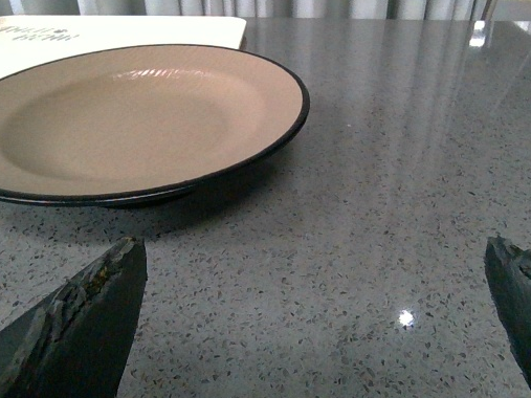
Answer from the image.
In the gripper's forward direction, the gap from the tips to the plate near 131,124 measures 20 centimetres.
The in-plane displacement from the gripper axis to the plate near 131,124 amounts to 11 centimetres to the left and 6 centimetres down.
